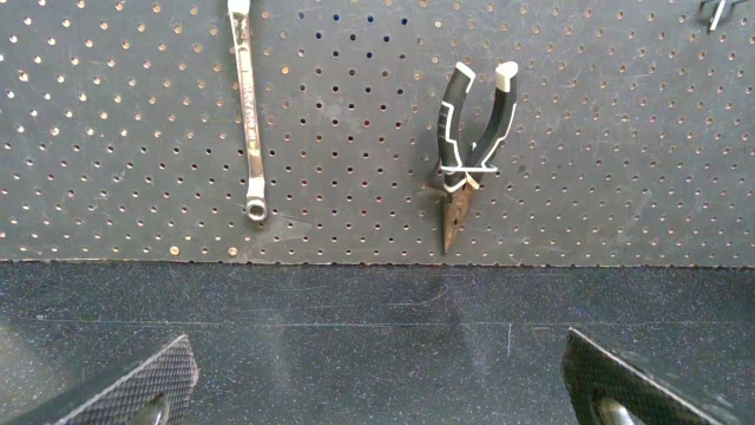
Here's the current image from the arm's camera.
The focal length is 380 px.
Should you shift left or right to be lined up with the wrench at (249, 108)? left
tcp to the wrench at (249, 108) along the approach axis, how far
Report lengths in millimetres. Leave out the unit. 224
